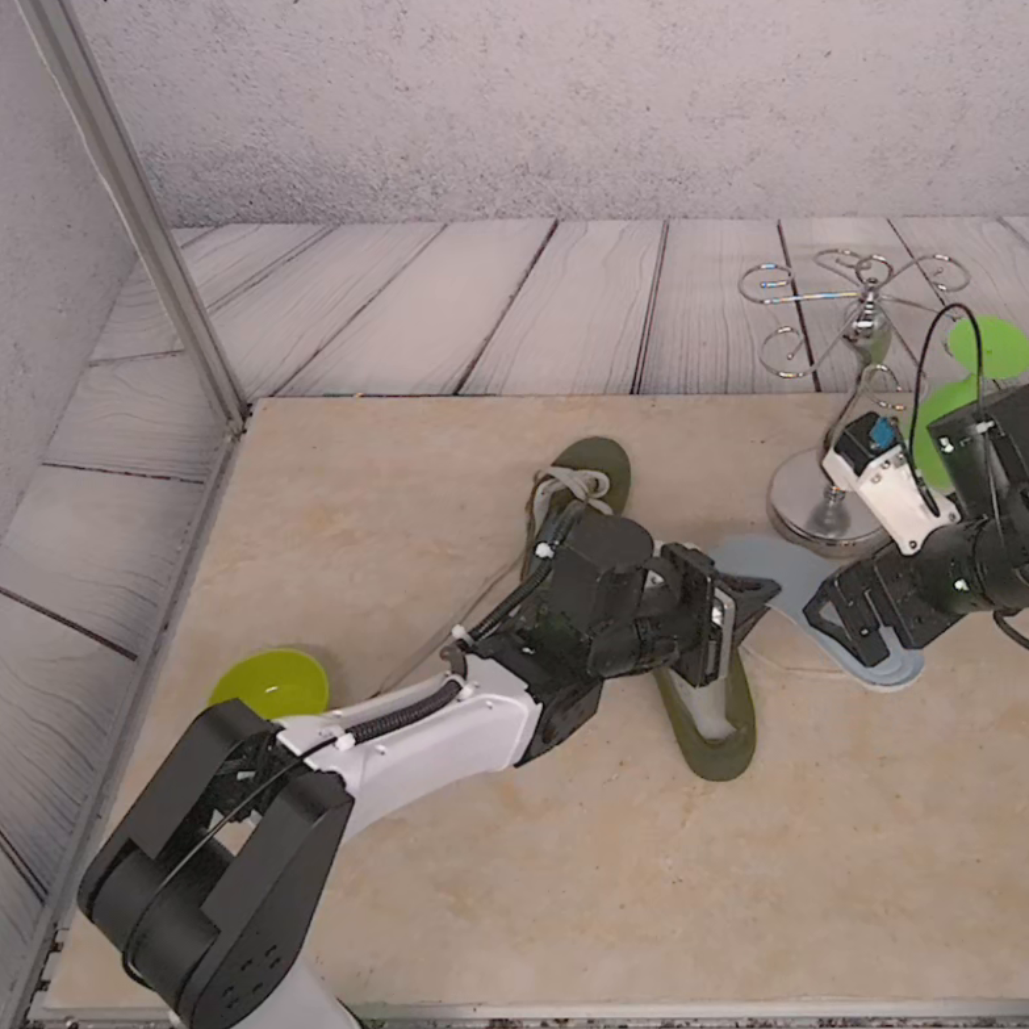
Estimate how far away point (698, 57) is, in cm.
94.8
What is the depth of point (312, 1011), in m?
0.582
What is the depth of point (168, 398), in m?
1.136
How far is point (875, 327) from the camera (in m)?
0.917
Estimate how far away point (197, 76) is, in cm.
95.2
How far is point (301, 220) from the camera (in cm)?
107.8
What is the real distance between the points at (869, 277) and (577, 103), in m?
0.341
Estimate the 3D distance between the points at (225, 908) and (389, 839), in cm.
45.9
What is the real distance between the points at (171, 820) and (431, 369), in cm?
83.3
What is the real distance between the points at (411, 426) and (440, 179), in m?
0.320
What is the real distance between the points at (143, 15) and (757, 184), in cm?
60.7
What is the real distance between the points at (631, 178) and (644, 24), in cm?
16.2
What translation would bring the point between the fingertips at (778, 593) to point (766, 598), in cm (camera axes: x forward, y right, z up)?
-3.0, -1.4, -0.1
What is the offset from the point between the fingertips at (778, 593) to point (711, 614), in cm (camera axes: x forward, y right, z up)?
-7.9, -6.1, -0.7
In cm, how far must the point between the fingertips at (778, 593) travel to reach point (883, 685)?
14.2
